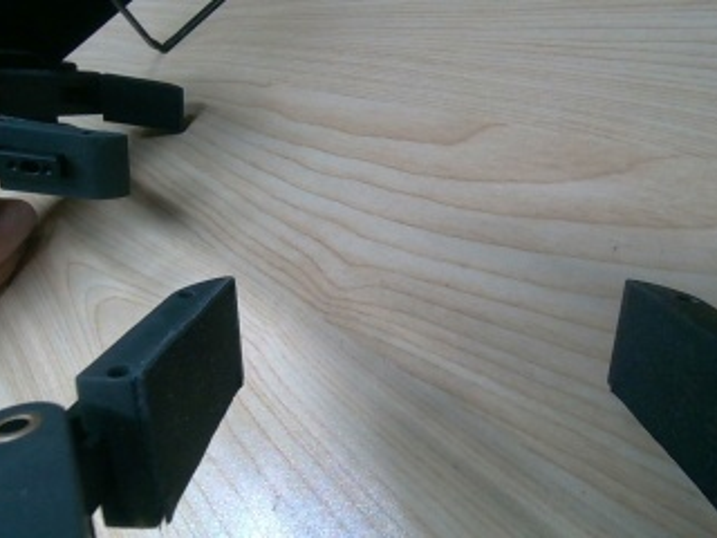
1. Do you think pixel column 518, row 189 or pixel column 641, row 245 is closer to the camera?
Pixel column 641, row 245.
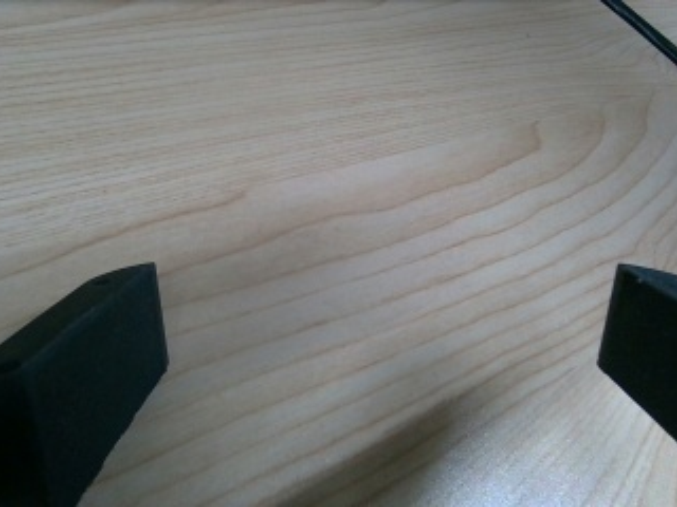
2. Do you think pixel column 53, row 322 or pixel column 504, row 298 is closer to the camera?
Pixel column 53, row 322.
